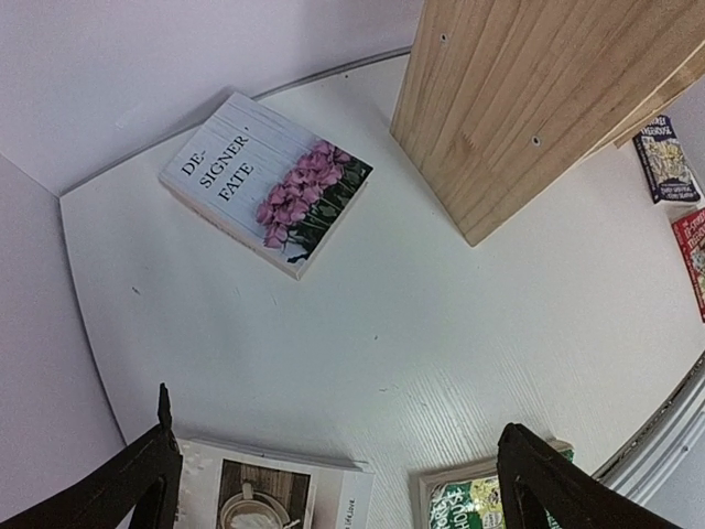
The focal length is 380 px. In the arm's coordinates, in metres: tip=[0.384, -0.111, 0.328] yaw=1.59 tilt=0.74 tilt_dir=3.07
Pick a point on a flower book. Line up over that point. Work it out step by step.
Flower book: at (268, 182)
Where the gripper would land: (320, 388)
Gap right in the picture ~ -0.066 m
Gap up in the picture ~ 0.232 m
Picture right, in the arm's axes = (cos(yaw), sin(yaw)) = (cos(1.59), sin(1.59)) = (-0.019, 1.000)
Picture up, in the arm's axes = (-sin(yaw), cos(yaw)) = (-1.000, -0.019)
Move = gap right * picture right + gap up * picture up = -0.066 * (-0.019, 1.000) + 0.232 * (-1.000, -0.019) = (-0.231, -0.070) m
Goal = tip + move = (0.384, -0.111) + (-0.231, -0.070) = (0.153, -0.181) m
Distance to move = sqrt((-0.231)**2 + (-0.070)**2) = 0.241 m
Lined up before moving (within 0.02 m)? 0.241 >= 0.02, so no
